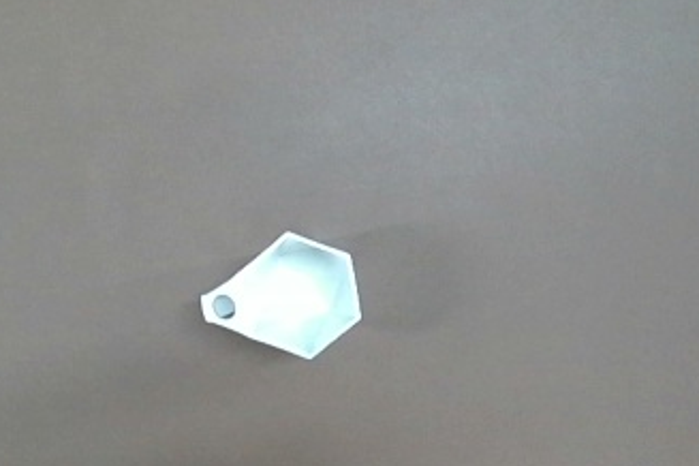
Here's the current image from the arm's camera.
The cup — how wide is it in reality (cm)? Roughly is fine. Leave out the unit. 10
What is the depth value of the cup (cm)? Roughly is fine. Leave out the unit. 66
